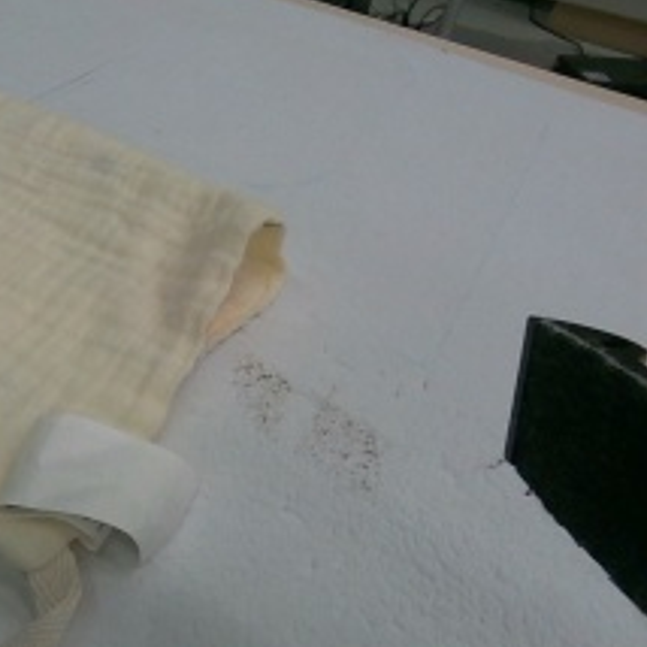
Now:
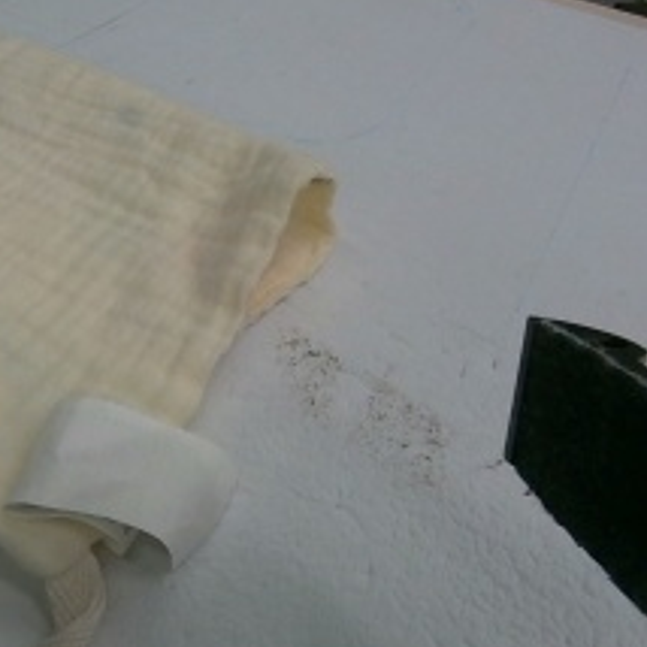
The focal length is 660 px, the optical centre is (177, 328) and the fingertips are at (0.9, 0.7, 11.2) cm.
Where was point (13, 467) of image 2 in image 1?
out of view
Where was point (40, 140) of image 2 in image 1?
[21, 185]
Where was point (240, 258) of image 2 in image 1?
[200, 292]
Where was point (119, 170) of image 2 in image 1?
[93, 213]
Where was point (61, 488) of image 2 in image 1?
[44, 491]
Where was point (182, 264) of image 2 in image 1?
[150, 297]
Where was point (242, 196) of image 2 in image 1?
[203, 237]
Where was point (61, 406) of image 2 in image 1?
[42, 422]
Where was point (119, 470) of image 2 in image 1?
[95, 475]
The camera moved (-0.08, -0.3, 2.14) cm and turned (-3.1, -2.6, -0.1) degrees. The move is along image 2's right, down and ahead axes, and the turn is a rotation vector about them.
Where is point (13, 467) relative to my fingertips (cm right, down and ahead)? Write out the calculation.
Same point in image 1: out of view, so can't triangulate
Depth ≈ 14.9 cm
Right of the camera = (x - centre x) · depth / focal length = (13 - 177) · 14.9 / 660 = -3.7 cm
Down from the camera = (y - centre y) · depth / focal length = (467 - 328) · 14.9 / 660 = 3.1 cm
From the fingertips = (right, down, depth) - fingertips = (-3.7, 3.1, 14.9) - (0.9, 0.7, 11.2) = (-4.6, 2.4, 3.7) cm
Between the fingers? no
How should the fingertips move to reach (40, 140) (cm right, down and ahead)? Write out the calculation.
Same point in image 1: (21, 185)
Lens distortion: small, but there's too little parallax to triangulate reliably
Depth ≈ 22.1 cm
Right of the camera = (x - centre x) · depth / focal length = (40 - 177) · 22.1 / 660 = -4.6 cm
Down from the camera = (y - centre y) · depth / focal length = (140 - 328) · 22.1 / 660 = -6.3 cm
From the fingertips = (right, down, depth) - fingertips = (-4.6, -6.3, 22.1) - (0.9, 0.7, 11.2) = (-5.5, -7.0, 10.9) cm
Between the fingers? no
